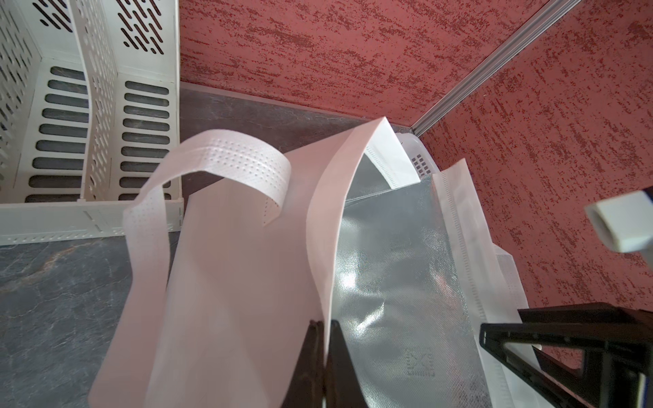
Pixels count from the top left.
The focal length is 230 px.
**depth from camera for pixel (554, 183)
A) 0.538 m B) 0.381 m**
A

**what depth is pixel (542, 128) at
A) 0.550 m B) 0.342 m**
A

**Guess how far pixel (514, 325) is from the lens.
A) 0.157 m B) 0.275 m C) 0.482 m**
A

